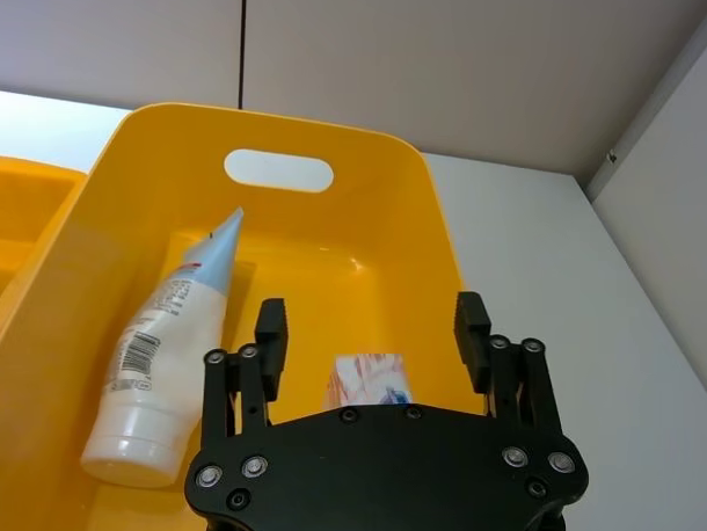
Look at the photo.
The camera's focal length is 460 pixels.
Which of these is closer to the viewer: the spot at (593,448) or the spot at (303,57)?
The spot at (593,448)
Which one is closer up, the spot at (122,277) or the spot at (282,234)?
The spot at (122,277)
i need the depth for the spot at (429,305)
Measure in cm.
Approx. 28.2 centimeters
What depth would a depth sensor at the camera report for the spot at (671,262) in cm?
Approx. 43.5 centimeters
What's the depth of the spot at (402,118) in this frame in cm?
Approx. 50.9 centimeters
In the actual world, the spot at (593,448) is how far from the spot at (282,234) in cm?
Approx. 28.6 centimeters
